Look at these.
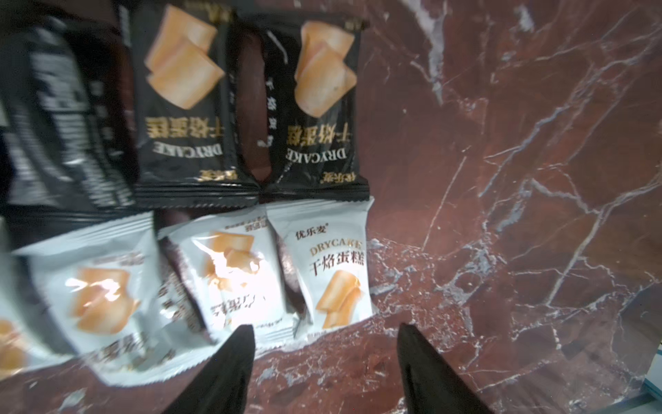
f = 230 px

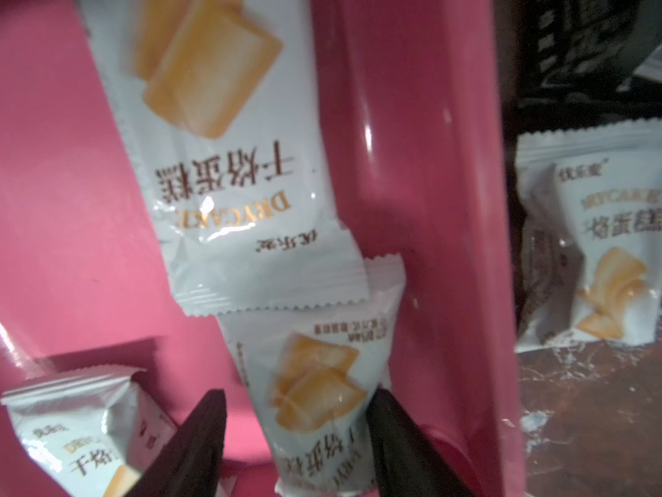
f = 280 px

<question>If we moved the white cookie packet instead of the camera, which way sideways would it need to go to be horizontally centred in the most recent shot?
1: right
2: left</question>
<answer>2</answer>
